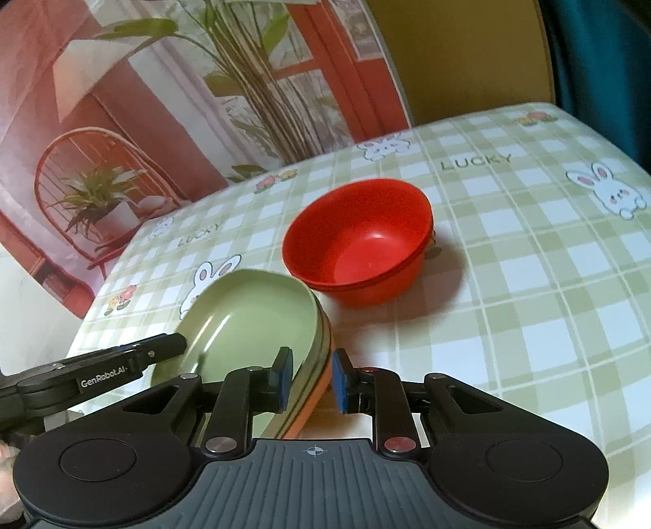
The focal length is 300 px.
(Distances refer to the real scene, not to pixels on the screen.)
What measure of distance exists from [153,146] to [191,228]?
8.72 inches

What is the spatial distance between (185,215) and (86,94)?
356mm

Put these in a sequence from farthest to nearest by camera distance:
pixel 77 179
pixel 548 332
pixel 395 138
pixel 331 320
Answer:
1. pixel 77 179
2. pixel 395 138
3. pixel 331 320
4. pixel 548 332

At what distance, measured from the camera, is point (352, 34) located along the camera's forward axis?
0.358 m

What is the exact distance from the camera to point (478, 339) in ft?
0.608

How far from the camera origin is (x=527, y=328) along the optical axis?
0.171 m

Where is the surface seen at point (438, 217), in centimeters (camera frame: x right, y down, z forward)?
(12.3, -6.5, 27.5)

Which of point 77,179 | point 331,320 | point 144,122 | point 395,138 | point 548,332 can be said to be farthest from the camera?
point 77,179

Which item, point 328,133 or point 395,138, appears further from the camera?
point 328,133

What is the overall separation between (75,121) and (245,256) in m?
0.528

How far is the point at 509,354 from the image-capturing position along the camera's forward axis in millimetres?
168

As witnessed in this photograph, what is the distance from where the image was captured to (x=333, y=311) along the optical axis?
0.839 ft

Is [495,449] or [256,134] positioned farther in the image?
[256,134]

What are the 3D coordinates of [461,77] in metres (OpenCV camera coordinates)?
(0.267, -0.369, 0.402)

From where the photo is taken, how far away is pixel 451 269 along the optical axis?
0.231 metres

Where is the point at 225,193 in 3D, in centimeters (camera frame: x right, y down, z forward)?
(-16.4, -17.5, 55.1)

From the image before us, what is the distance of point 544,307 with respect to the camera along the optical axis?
173 millimetres

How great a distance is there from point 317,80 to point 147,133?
13.87 inches

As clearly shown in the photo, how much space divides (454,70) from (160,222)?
26.67 inches

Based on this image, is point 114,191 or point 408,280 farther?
point 114,191

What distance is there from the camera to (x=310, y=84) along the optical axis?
1.427 ft

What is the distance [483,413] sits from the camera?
0.203ft

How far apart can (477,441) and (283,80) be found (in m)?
0.542
